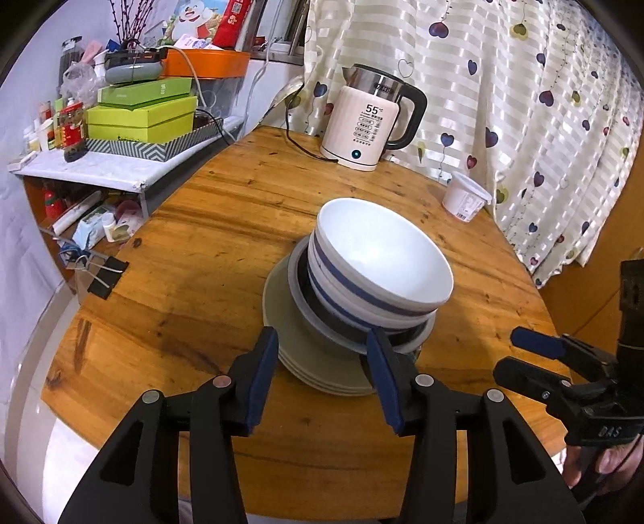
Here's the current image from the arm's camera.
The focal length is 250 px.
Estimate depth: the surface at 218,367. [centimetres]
17.4 centimetres.
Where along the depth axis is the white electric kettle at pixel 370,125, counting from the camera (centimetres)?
45.0 centimetres.
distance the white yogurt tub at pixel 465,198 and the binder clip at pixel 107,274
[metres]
0.642 metres.
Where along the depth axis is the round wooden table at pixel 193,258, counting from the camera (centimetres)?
23.8 centimetres.
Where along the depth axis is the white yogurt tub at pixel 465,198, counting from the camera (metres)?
0.473 metres.
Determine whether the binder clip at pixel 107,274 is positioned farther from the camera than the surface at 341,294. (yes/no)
Yes.
